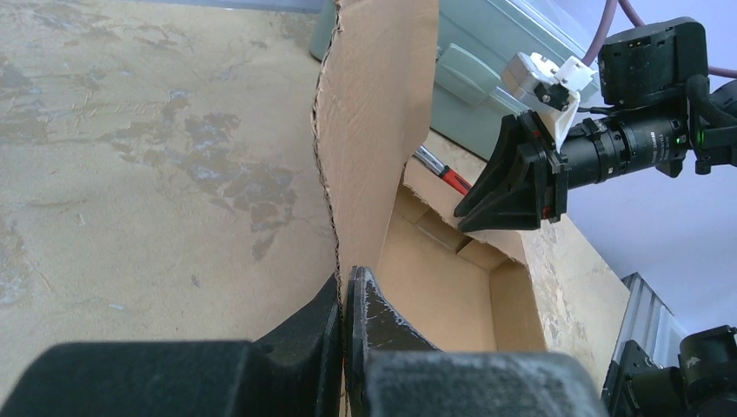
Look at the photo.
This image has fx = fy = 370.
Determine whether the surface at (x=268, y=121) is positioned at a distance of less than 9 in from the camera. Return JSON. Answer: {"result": false}
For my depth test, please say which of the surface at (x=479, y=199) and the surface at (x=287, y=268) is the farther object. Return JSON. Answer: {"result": "surface at (x=479, y=199)"}
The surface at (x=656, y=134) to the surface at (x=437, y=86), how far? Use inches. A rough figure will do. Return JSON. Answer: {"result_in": 11}
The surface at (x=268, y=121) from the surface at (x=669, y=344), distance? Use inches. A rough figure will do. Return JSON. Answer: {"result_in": 29}
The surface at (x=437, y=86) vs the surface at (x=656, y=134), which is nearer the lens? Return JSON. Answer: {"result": "surface at (x=656, y=134)"}
